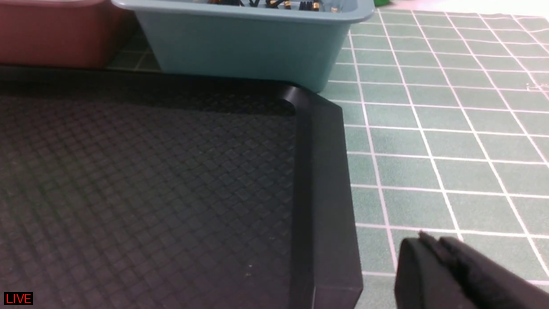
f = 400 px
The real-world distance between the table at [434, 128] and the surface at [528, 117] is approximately 9.6 centimeters.
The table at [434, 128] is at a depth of 36.9 centimeters.
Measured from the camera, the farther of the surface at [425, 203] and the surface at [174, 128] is the surface at [174, 128].
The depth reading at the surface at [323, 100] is 34.3 centimeters.
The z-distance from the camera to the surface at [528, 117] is 38.1 centimeters.
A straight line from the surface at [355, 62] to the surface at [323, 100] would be 14.7 centimeters long.
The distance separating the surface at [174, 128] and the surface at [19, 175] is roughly 12.1 centimeters.
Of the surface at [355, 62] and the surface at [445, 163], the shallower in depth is the surface at [445, 163].
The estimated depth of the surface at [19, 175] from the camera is 30.8 centimeters.
